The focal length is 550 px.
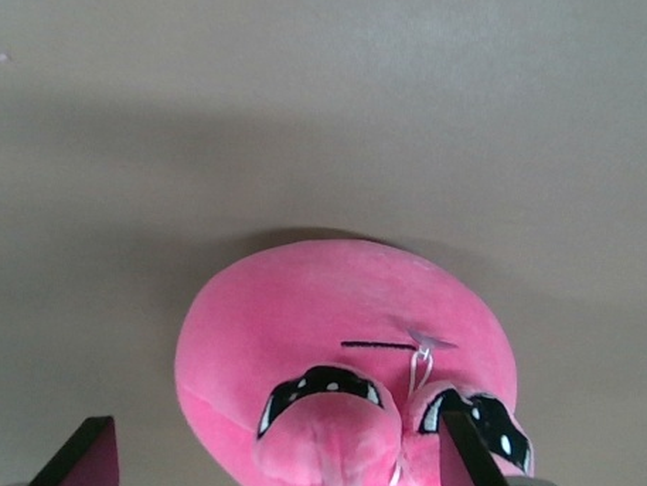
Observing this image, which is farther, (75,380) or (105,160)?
(75,380)

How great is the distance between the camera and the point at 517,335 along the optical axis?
380 mm

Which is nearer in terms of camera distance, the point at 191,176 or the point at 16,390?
the point at 191,176

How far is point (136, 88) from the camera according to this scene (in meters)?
0.332

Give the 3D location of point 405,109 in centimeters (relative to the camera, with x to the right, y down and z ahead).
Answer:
(5.1, -8.2, 33.7)

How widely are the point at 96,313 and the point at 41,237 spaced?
6.3 centimetres

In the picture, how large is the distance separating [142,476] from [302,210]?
0.239 metres

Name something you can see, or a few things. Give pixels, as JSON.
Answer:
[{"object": "nub", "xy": [326, 442]}]

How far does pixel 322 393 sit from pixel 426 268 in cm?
12.9

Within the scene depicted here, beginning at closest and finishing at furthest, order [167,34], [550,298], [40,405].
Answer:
[167,34], [550,298], [40,405]

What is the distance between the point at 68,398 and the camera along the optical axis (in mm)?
394

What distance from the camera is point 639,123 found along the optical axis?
339 mm

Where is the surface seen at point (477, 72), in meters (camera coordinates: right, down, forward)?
(0.094, -0.103, 0.330)

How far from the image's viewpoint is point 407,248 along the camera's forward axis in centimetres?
36.2

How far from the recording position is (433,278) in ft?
1.053

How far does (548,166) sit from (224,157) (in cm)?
20.5

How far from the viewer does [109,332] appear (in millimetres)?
379

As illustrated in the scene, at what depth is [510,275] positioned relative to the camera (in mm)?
367
